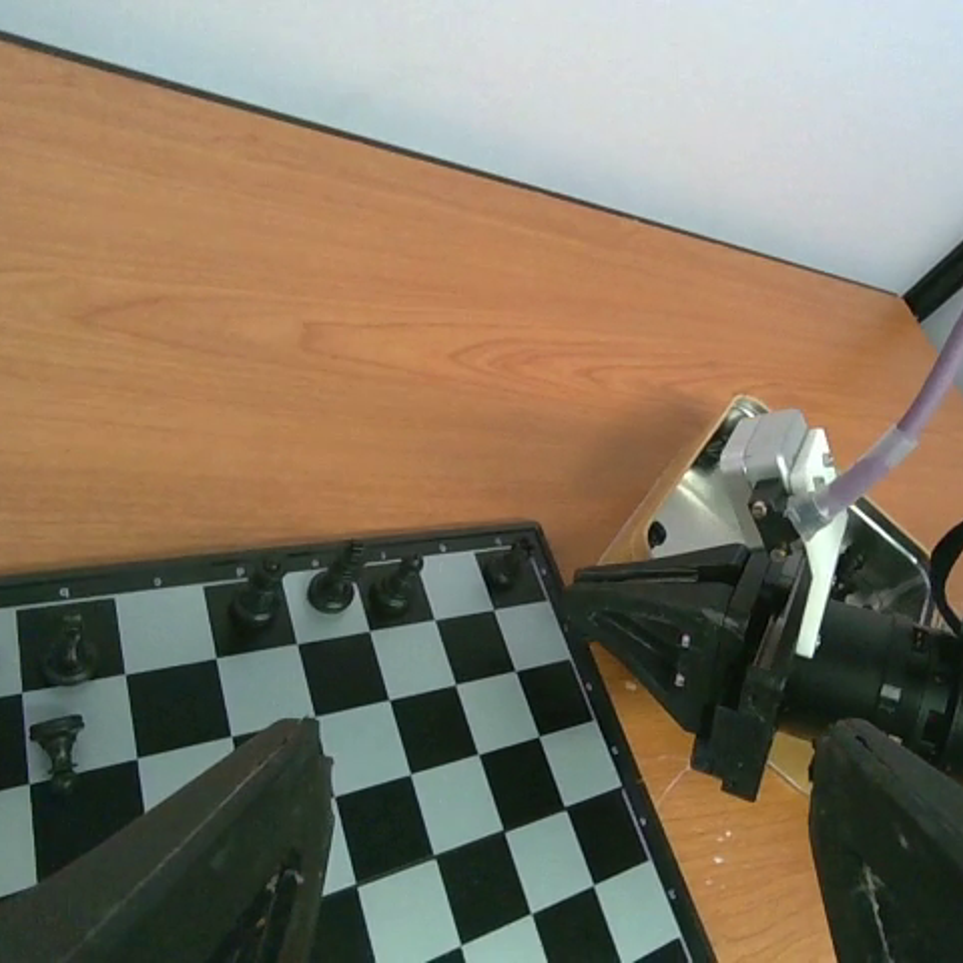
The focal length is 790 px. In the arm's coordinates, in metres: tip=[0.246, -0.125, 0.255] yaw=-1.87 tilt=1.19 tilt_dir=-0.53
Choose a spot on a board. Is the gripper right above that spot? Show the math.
Board: pixel (498, 831)
Going straight down, the gripper lands: below the picture
Gap right in the picture ≈ 0.089 m
Gap up in the picture ≈ 0.060 m
Picture right, in the arm's axes = (cos(yaw), sin(yaw)) = (cos(-1.87), sin(-1.87)) = (-0.295, -0.956)
Picture up, in the arm's axes = (-sin(yaw), cos(yaw)) = (0.956, -0.295)
Move = gap right × picture right + gap up × picture up = 0.089 × (-0.295, -0.956) + 0.060 × (0.956, -0.295) = (0.031, -0.103) m
Goal = tip + move = (0.246, -0.125) + (0.031, -0.103) = (0.277, -0.228) m
Length of the move = √(0.031² + (-0.103)²) = 0.108 m
Lined up (within 0.02 m)? 0.108 ≥ 0.02, so no
